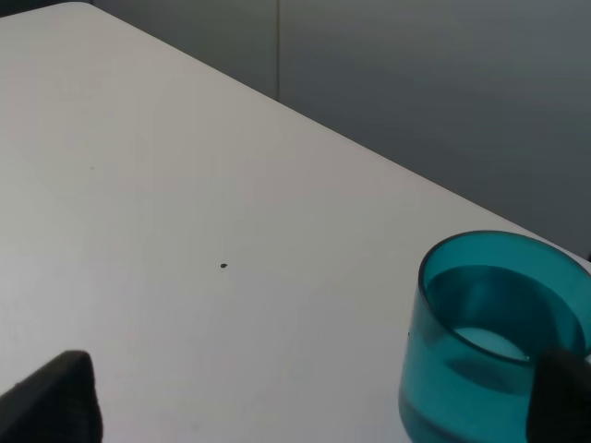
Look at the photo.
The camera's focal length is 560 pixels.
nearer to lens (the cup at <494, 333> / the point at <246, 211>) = cup at <494, 333>
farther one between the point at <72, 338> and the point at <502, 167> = point at <502, 167>
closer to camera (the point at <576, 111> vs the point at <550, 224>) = point at <576, 111>
